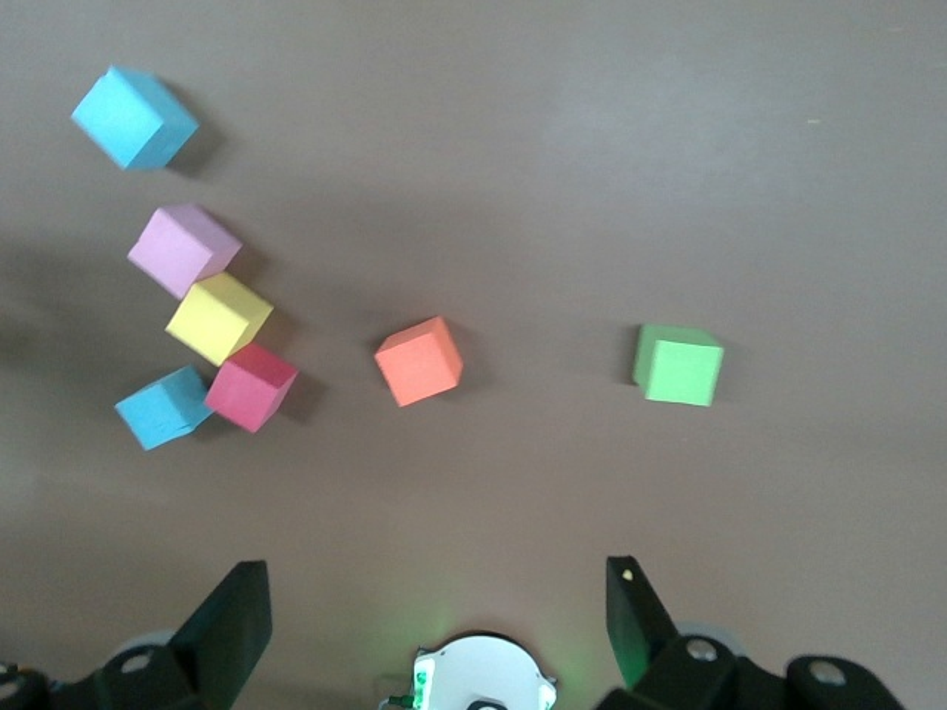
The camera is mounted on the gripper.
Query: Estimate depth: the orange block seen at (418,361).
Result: 55.1 centimetres.
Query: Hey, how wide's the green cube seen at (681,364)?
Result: 8.5 centimetres.
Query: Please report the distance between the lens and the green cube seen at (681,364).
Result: 53.2 centimetres.
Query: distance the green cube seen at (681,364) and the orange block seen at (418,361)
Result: 24.7 centimetres.
